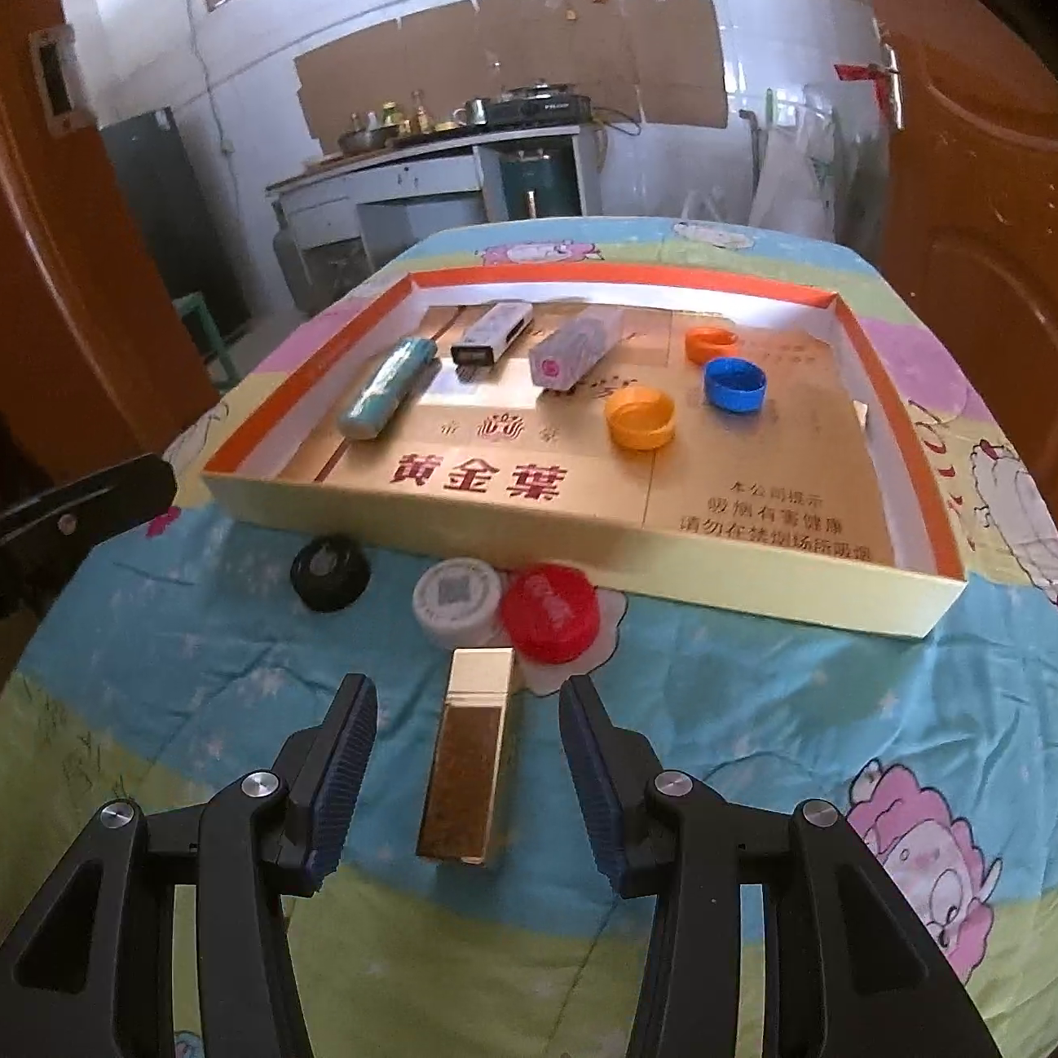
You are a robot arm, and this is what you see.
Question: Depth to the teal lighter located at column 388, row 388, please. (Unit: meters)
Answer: 0.25 m.

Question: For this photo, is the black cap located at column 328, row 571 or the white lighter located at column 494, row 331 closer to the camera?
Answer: The black cap.

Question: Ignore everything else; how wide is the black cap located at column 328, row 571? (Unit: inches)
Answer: 1 in.

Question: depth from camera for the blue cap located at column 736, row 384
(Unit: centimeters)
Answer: 21 cm.

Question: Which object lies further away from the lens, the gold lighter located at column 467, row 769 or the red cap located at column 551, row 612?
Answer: The red cap.

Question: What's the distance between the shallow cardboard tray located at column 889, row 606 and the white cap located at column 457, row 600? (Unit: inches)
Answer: 5 in.

